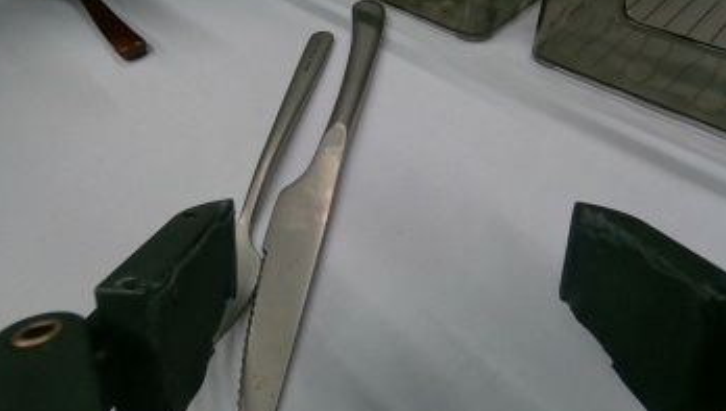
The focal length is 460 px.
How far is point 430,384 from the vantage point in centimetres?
12.3

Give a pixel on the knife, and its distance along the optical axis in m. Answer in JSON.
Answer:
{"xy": [299, 245], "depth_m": 0.156}

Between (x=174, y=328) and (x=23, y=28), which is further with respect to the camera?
(x=23, y=28)

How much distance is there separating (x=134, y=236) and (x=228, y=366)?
0.213 ft

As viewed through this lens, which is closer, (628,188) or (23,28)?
(628,188)

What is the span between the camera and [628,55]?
180mm

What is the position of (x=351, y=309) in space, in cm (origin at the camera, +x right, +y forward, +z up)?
(-0.4, 13.9, -3.2)

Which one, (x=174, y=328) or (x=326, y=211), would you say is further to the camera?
(x=326, y=211)

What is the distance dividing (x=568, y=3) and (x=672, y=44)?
0.042m

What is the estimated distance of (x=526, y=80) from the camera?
200 millimetres

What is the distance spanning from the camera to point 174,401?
0.068 metres

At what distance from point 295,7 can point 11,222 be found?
0.179 m

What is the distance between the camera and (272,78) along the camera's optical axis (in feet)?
0.714

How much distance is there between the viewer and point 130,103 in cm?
21.6

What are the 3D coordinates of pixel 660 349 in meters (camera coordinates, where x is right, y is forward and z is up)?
(0.047, 0.073, -0.023)

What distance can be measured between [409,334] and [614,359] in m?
0.059

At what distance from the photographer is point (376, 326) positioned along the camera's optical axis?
135 mm

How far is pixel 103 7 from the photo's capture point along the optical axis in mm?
271
